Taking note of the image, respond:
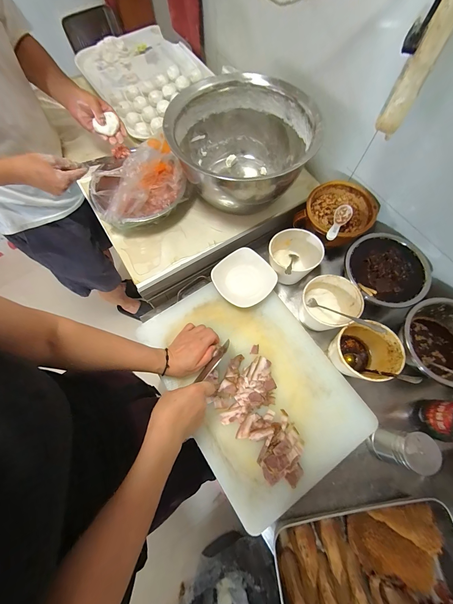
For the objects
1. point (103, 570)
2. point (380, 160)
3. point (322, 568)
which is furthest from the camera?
point (380, 160)

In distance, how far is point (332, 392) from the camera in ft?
1.686

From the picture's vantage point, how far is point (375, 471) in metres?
0.490

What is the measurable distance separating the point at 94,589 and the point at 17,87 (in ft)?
2.806

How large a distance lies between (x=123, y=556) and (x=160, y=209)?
554mm

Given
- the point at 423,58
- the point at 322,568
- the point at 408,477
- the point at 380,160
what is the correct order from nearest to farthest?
the point at 423,58, the point at 322,568, the point at 408,477, the point at 380,160

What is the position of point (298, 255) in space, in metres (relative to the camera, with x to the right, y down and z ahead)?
(0.179, -0.116, 0.626)

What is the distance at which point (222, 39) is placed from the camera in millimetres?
786

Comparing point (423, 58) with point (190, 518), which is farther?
point (190, 518)

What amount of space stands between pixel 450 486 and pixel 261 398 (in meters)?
0.442

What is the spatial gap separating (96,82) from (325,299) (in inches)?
35.22

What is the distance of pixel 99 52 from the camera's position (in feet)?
2.479

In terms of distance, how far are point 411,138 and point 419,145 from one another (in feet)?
0.072

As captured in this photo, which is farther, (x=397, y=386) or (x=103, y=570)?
(x=397, y=386)

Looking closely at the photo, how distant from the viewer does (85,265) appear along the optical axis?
2.639 ft

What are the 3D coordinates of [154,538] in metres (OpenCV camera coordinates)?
(-0.302, 0.999, 1.067)

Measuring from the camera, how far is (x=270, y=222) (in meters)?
0.622

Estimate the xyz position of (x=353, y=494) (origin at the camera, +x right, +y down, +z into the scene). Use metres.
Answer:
(0.236, 0.359, 0.471)

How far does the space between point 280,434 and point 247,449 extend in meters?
0.068

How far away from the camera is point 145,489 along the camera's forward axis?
0.959 feet

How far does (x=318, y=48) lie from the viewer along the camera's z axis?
485 mm

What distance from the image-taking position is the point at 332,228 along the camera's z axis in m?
0.540

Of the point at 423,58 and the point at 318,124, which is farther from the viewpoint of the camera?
the point at 318,124
